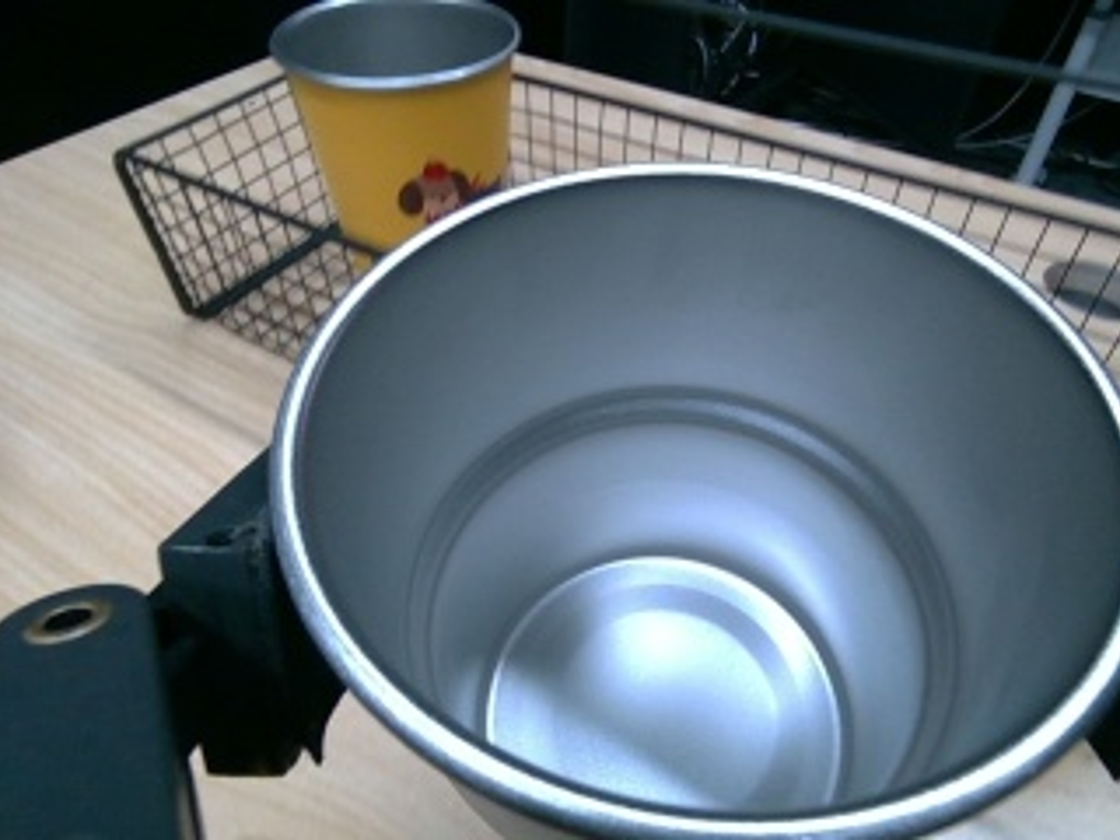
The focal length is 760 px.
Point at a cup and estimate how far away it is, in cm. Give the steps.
Pixel: (397, 166)
Edge pixels: (311, 142), (510, 63)
Span in the image = √((510 - 311)² + (142 - 63)²) = 214 px
Actual span ≈ 7.4 cm
Depth = focal length · actual span / span in the image = 760 · 7.4 / 214 = 26.3 cm
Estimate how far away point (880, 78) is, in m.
1.601
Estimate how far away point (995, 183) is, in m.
0.431
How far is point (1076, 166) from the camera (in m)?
1.689
